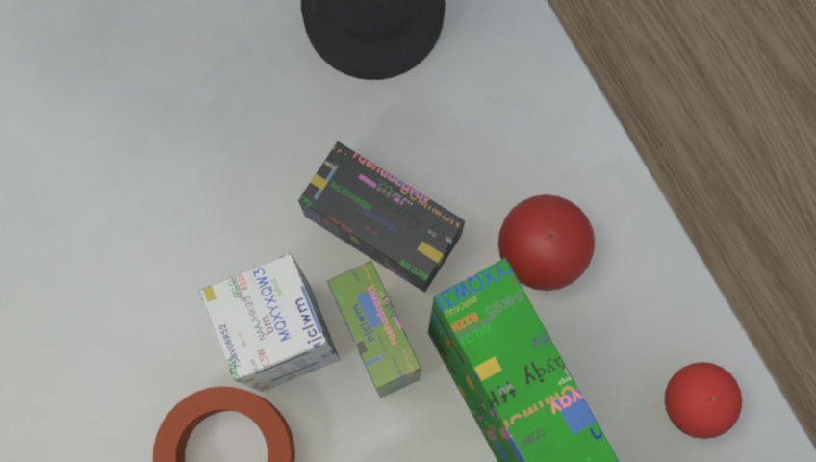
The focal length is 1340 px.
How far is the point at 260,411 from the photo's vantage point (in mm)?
1107

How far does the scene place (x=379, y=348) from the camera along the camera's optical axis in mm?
989

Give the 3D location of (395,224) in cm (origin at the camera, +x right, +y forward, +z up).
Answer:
(-1.0, 110.2, 0.5)

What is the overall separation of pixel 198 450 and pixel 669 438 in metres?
0.41

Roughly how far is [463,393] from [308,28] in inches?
13.62

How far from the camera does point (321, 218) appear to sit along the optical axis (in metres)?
1.12

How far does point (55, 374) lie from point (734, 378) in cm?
58.2

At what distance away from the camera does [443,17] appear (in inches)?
46.44

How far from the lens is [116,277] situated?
117.4 cm

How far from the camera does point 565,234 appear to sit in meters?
1.10

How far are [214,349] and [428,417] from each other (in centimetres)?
19.5

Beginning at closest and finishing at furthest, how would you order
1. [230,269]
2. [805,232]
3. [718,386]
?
1. [718,386]
2. [230,269]
3. [805,232]

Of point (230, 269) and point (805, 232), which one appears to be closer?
point (230, 269)

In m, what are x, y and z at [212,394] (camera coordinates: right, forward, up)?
(-0.162, 1.110, -0.135)

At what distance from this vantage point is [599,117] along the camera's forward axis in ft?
3.93

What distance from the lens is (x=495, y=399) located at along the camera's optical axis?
875 mm

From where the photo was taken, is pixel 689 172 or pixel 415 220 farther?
pixel 689 172
